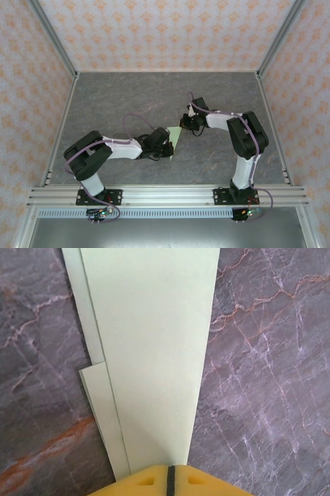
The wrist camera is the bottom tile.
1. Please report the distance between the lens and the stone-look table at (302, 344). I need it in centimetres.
12.8 centimetres
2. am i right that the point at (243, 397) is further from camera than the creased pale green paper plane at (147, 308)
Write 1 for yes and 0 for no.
1
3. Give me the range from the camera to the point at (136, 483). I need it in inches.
3.1 inches
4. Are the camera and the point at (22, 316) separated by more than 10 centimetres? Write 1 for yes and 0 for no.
0
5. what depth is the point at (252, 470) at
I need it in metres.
0.119 metres
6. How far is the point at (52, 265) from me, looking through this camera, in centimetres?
7.0 centimetres
